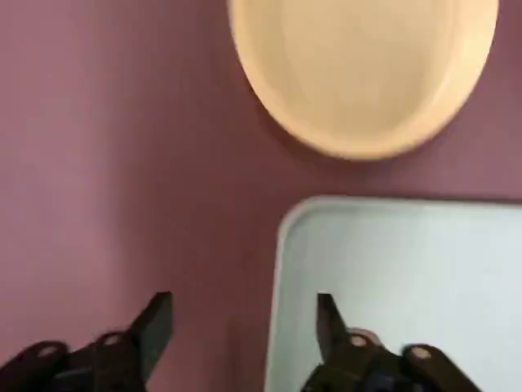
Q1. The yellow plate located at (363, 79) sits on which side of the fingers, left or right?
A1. Right

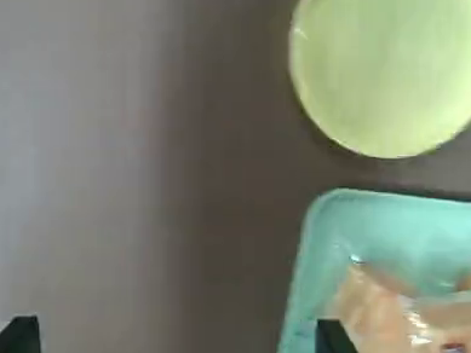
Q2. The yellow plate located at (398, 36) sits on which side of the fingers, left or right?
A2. Right

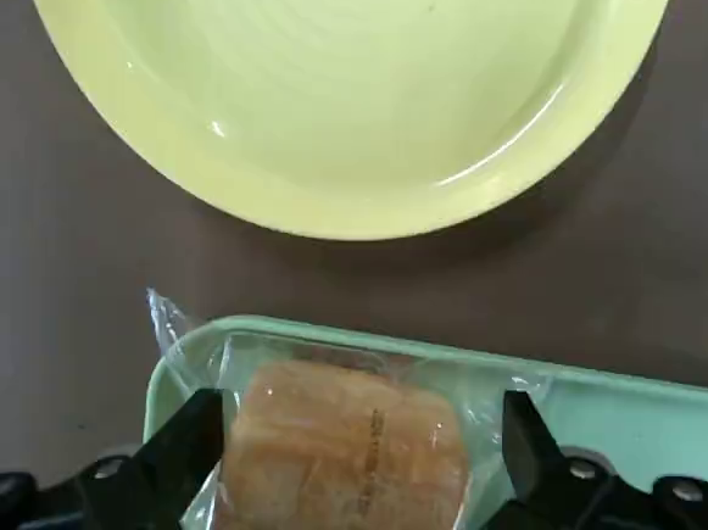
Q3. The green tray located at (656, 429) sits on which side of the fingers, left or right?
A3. Right

